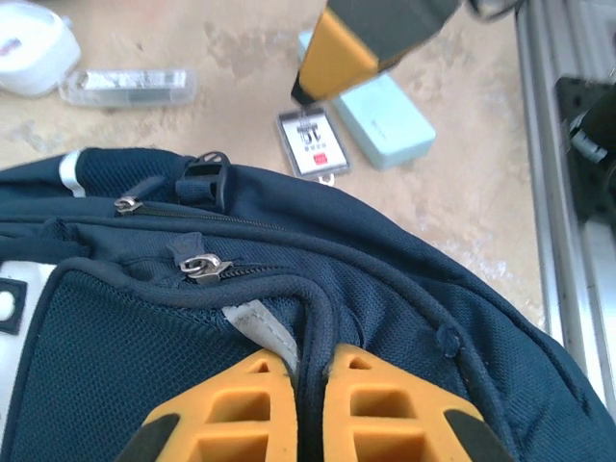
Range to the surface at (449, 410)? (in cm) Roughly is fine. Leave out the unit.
6
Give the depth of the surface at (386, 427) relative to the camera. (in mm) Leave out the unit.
58
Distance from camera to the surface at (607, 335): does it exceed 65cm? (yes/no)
no
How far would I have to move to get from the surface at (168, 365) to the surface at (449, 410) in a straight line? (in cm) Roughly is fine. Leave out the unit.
7
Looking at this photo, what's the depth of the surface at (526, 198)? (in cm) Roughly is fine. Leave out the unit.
36
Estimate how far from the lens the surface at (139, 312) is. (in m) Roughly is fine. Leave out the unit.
0.11
